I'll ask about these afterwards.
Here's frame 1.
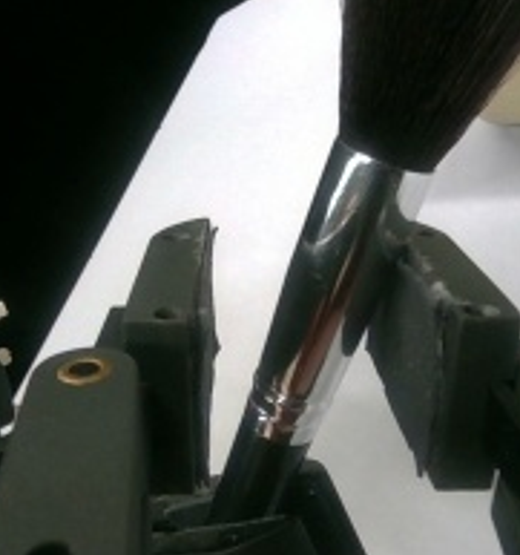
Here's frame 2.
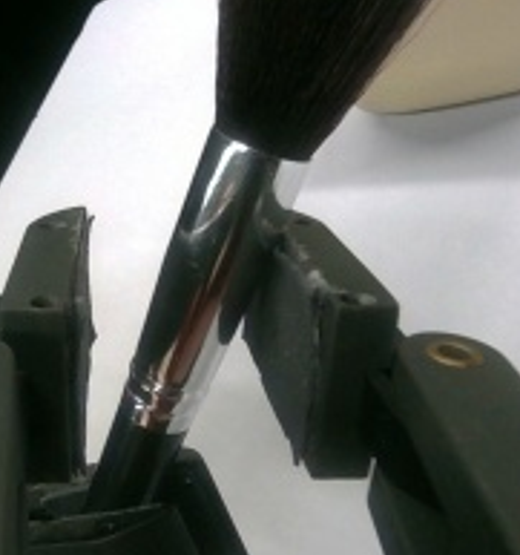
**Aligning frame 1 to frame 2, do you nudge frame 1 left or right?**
left

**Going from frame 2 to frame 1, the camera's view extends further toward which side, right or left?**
left

